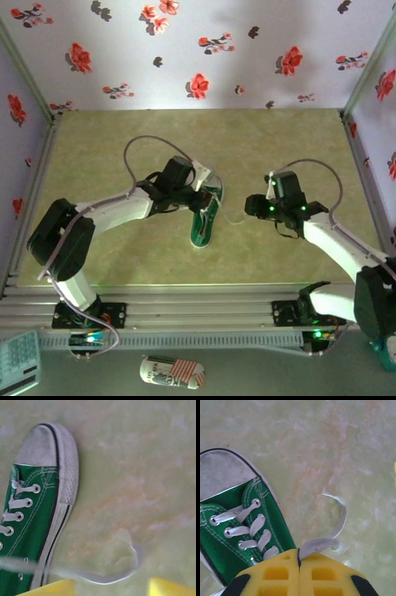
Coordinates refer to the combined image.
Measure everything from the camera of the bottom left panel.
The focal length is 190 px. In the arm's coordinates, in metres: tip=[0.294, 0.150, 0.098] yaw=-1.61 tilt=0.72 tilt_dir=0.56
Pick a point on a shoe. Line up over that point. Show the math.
Shoe: at (36, 524)
Going straight down, the gripper lands at: (153, 565)
Offset right in the picture ≈ -0.111 m
Offset up in the picture ≈ 0.043 m
Picture right, in the arm's axes = (cos(yaw), sin(yaw)) = (cos(-1.61), sin(-1.61)) = (-0.039, -0.999)
Picture up, in the arm's axes = (-sin(yaw), cos(yaw)) = (0.999, -0.039)
Move = offset right * picture right + offset up * picture up = -0.111 * (-0.039, -0.999) + 0.043 * (0.999, -0.039) = (0.047, 0.109) m
Goal = tip + move = (0.294, 0.150) + (0.047, 0.109) = (0.341, 0.259) m
Distance to move = sqrt(0.047^2 + 0.109^2) = 0.119 m
Lined up to begin with (within 0.02 m)? 0.119 >= 0.02, so no
